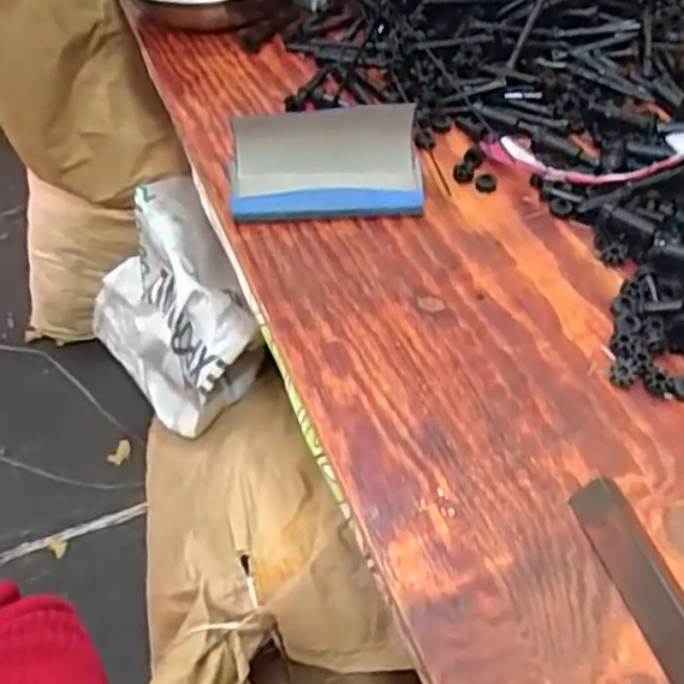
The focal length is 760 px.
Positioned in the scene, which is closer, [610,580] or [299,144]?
[610,580]

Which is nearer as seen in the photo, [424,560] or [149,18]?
[424,560]

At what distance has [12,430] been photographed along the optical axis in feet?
4.962

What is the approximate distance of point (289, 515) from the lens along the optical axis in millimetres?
894

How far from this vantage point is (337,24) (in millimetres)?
867

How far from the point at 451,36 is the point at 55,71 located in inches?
24.93

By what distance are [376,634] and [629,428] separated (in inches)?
15.45

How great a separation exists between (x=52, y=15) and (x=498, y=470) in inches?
38.37

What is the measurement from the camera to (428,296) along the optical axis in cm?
58.6

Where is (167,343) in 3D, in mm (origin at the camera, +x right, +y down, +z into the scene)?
(-225, 0, 1025)

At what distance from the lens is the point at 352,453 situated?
50.5 cm

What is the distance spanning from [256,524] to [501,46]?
609mm

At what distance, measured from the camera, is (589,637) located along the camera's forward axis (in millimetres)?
413

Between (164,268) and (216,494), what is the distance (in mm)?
312

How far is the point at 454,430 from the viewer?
504mm

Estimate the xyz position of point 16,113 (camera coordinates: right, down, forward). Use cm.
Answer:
(-48.6, -34.5, 118.6)

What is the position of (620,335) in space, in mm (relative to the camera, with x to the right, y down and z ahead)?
(204, -4, 537)

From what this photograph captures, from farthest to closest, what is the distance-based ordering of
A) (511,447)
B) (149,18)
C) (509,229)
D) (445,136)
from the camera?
(149,18)
(445,136)
(509,229)
(511,447)

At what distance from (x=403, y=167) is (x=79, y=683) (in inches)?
20.58

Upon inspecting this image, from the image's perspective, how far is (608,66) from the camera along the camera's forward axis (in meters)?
0.763

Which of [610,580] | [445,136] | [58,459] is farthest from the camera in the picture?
[58,459]

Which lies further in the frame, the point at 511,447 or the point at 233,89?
the point at 233,89

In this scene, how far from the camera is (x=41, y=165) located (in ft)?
4.199
